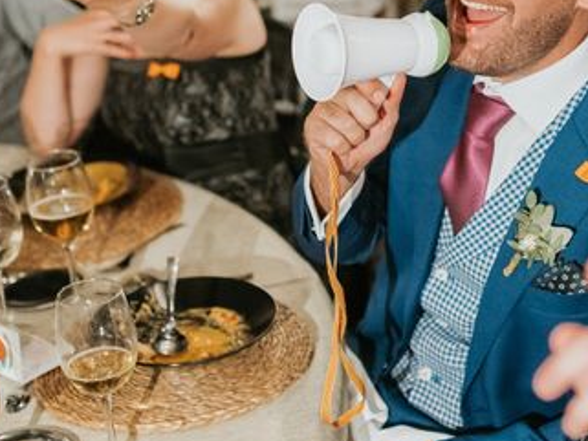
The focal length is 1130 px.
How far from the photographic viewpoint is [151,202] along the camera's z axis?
84.1 inches

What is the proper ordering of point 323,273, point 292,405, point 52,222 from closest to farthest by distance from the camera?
point 292,405 < point 52,222 < point 323,273

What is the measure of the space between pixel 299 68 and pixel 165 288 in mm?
481

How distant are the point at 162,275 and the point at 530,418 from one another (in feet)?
2.10

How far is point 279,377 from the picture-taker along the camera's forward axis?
156 centimetres

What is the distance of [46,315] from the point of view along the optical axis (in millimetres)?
1796

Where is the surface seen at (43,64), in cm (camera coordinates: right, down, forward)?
(-52, -32, 235)

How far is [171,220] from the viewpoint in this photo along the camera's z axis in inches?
81.5

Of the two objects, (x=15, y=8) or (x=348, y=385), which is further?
(x=15, y=8)

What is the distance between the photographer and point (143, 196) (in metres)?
2.16

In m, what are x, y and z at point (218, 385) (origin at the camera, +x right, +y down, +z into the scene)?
(-0.10, 0.22, 1.55)

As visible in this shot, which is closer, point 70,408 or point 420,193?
point 70,408

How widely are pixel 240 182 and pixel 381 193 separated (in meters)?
0.62

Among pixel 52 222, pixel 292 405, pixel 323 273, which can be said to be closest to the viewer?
pixel 292 405

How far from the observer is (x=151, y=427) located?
1.48 m

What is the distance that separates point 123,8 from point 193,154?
0.43 m

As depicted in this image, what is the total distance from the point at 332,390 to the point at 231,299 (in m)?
0.29

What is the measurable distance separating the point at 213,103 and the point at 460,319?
0.93m

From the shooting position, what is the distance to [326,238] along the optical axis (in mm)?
1747

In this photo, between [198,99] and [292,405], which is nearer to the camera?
[292,405]

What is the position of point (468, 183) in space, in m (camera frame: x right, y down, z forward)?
(0.28, -0.06, 1.84)

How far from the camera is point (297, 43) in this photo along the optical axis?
1.44 meters

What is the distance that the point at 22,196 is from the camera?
2132 millimetres
